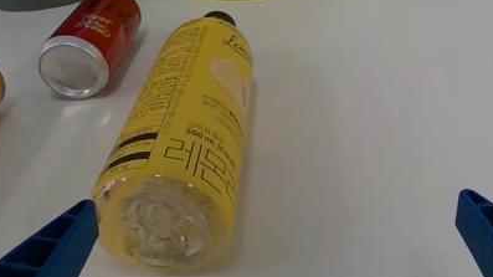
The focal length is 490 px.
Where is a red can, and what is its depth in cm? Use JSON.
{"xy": [91, 40], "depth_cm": 35.8}
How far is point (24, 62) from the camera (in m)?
0.429
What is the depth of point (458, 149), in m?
0.293
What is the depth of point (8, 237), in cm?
25.5
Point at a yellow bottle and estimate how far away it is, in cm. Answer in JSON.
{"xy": [188, 143], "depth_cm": 21.5}
